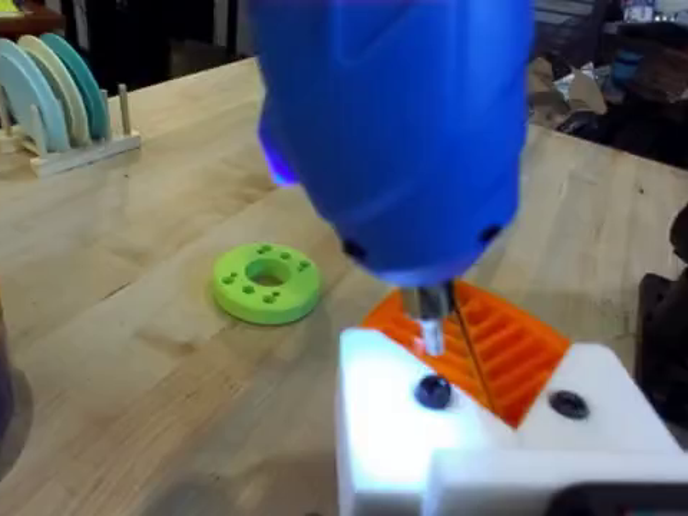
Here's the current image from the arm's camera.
Prompt: Is it the point at column 187, row 258 or the point at column 26, row 479 that's farther from the camera?
[A] the point at column 187, row 258 [B] the point at column 26, row 479
Response: [A]

Prompt: Is it the point at column 159, row 351 or the point at column 629, row 222 that's farther from the camera?
[A] the point at column 629, row 222 [B] the point at column 159, row 351
Response: [A]

Prompt: Is it the point at column 242, row 414 or the point at column 615, row 268 that's farther from the camera?
[A] the point at column 615, row 268 [B] the point at column 242, row 414
Response: [A]

Prompt: Work out how far the point at column 546, row 179 is from the camera's viewpoint.
[A] 1354mm [B] 727mm
Response: [B]

Prompt: What's the 3D distance the point at column 159, row 351 to the point at column 629, row 222?
[A] 1036mm [B] 574mm [C] 318mm
Response: [B]

